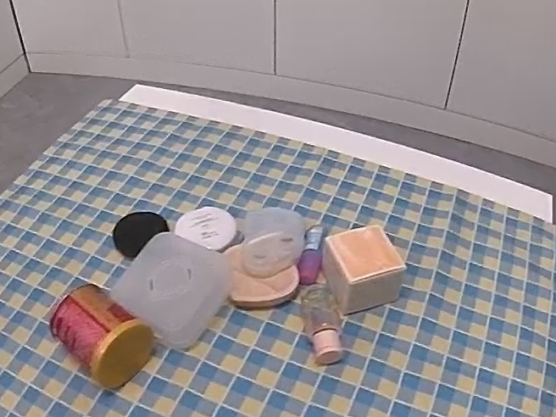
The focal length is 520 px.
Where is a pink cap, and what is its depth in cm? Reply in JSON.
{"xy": [326, 346], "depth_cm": 38.3}
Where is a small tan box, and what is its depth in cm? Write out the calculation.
Location: (364, 269)
Opposite edges: (353, 230), (376, 306)
Apparent size = sqrt((376 - 353)^2 + (306 - 230)^2) = 79 px
Physical size: about 6.5 cm
Distance from the camera = focal length * physical size / apparent size = 520 * 6.5 / 79 = 42.8 cm
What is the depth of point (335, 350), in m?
0.38
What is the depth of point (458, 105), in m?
1.23
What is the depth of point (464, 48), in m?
1.10
